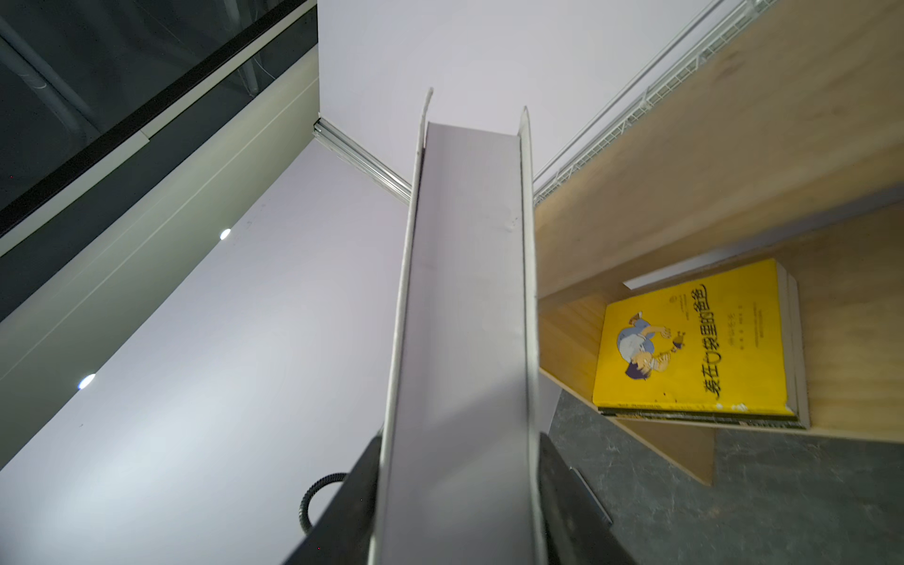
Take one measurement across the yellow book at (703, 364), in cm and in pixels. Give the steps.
Actual span ≈ 15.2 cm
Edges: (700, 420), (708, 277)
Apparent span = √((708 − 700)² + (420 − 277)²) = 143 px
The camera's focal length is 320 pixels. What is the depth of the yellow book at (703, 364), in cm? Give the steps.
Depth = focal length × actual span ÷ apparent span = 320 × 15.2 ÷ 143 = 34.0 cm
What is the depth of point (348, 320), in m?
0.792
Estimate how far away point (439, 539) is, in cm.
7.3
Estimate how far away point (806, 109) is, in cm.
15.5
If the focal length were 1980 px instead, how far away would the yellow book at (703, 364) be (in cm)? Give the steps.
Depth = focal length × actual span ÷ apparent span = 1980 × 15.2 ÷ 143 = 210.5 cm
